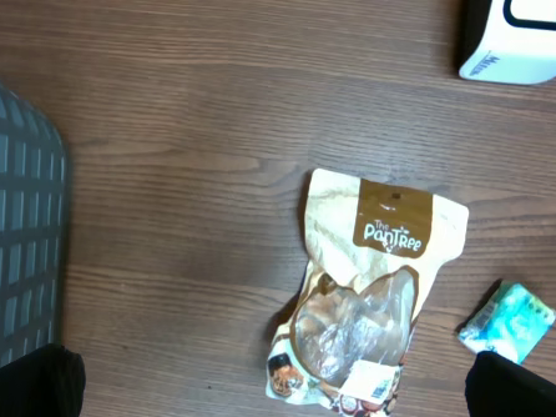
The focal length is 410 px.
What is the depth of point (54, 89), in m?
0.388
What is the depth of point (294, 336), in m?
0.366
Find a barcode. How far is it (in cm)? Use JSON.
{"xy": [380, 388], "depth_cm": 37.2}
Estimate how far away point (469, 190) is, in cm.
39.7
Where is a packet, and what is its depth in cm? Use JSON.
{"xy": [383, 230], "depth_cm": 35.2}
